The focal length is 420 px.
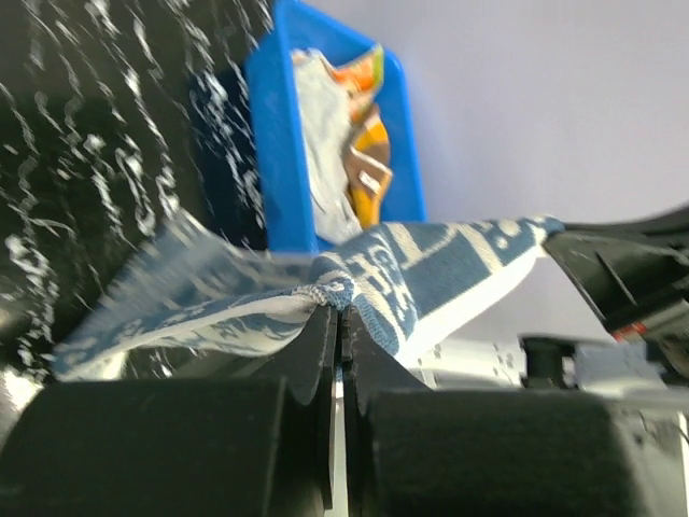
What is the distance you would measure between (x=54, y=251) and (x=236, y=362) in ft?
0.850

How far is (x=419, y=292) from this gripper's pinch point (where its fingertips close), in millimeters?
84

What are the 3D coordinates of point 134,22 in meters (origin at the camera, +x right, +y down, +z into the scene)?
(-0.275, -0.312, 0.539)

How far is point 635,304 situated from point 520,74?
524 mm

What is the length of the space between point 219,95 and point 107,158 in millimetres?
205

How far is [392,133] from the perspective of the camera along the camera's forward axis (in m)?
0.790

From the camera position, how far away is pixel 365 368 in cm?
8.7

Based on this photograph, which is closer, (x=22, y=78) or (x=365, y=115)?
(x=22, y=78)

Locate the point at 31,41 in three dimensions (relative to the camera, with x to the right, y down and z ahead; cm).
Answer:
(-33.9, -23.9, 44.9)

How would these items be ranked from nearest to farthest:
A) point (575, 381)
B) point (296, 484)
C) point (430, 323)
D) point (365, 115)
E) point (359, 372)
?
point (296, 484) → point (359, 372) → point (430, 323) → point (575, 381) → point (365, 115)

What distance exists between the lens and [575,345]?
581 mm

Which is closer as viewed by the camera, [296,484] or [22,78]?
[296,484]

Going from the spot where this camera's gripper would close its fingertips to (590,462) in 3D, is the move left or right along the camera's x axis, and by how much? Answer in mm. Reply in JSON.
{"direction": "right", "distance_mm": 20}

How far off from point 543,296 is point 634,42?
0.393 meters

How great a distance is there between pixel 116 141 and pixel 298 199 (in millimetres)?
230

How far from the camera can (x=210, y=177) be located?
0.592m

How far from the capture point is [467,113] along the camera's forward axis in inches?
29.35

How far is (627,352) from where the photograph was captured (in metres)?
0.467

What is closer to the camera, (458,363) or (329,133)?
(458,363)

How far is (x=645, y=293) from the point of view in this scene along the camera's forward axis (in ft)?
0.922

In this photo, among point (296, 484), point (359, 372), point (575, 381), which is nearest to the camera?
point (296, 484)

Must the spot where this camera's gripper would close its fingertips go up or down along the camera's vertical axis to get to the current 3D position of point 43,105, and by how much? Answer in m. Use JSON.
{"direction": "up", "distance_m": 0.189}

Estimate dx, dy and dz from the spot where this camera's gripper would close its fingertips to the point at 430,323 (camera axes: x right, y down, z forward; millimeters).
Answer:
(44, 11, 61)

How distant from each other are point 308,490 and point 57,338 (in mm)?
470

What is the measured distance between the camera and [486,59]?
0.700m

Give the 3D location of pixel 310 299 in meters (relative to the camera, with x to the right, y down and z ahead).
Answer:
(-0.012, 0.013, 0.147)

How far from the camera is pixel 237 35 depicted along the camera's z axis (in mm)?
665
